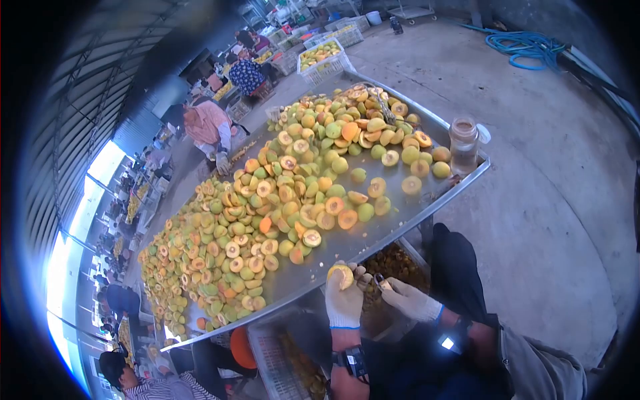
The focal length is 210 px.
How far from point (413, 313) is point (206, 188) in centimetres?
136.2

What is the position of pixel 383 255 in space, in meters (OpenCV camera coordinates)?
(0.208, 0.229, 0.915)

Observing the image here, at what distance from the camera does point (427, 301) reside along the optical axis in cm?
37.3

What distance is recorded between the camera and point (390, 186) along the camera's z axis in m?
0.683

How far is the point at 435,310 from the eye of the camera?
356 millimetres

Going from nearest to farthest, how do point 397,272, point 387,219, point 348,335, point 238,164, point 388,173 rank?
point 348,335 < point 387,219 < point 388,173 < point 397,272 < point 238,164

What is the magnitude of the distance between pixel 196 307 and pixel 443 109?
205.9 cm

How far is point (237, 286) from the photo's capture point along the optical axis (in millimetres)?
687

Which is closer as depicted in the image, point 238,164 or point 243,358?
point 243,358

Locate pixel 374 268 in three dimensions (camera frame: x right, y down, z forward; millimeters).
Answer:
(163, 289, 917)

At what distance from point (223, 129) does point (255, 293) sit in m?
1.237

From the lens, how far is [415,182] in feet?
1.979

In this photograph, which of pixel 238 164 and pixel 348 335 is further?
pixel 238 164

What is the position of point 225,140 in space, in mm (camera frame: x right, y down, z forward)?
(-849, -489, 1312)

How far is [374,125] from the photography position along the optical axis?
73.6 centimetres

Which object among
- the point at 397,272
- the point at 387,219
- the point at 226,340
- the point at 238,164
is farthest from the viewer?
the point at 238,164

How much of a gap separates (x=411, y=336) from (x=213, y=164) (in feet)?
5.919

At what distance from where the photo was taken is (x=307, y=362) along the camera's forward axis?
0.873 meters

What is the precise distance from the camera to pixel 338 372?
334 mm

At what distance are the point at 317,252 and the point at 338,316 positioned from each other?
1.040 ft

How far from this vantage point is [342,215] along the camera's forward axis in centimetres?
64.0

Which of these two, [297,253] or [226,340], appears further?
[226,340]

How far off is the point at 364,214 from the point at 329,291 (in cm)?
29.4
